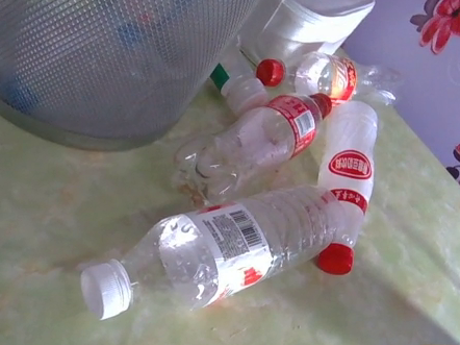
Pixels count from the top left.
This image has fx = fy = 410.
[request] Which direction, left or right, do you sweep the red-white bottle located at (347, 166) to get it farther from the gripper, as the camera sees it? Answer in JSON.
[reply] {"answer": "right"}
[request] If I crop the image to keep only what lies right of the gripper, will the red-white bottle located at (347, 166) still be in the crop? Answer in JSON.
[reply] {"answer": "yes"}
